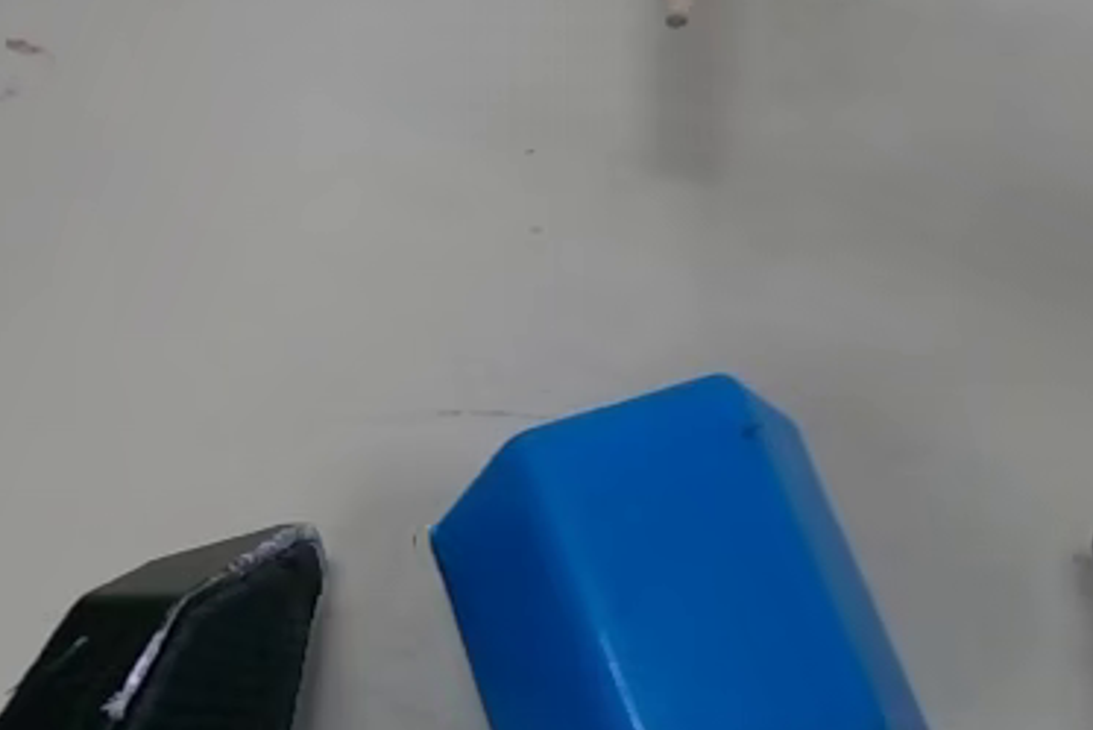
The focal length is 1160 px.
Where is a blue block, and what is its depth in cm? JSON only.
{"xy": [678, 646], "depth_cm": 7.6}
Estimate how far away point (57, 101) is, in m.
0.128
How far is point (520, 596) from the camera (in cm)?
8.3
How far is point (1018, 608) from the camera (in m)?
0.101
